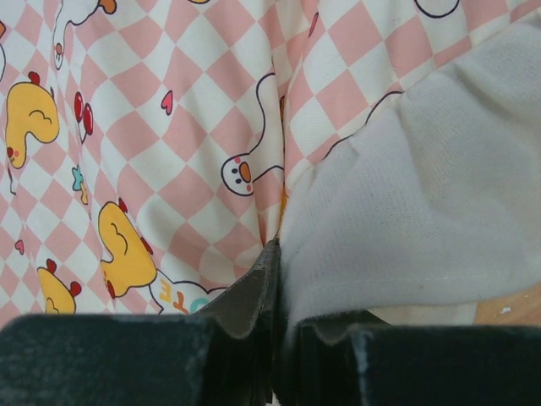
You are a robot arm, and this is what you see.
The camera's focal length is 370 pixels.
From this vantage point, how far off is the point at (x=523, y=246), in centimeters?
12 cm
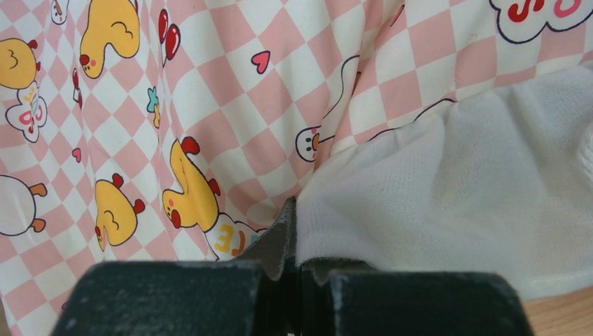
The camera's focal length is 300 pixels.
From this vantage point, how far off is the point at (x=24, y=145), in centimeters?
24 cm
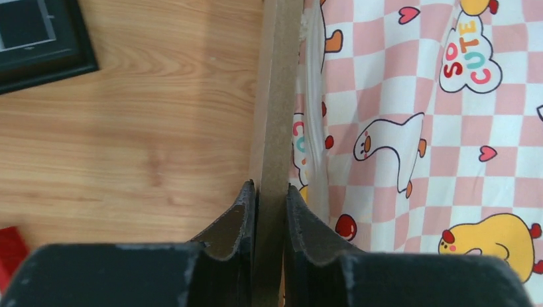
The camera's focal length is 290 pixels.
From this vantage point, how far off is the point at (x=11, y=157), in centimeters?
25 cm
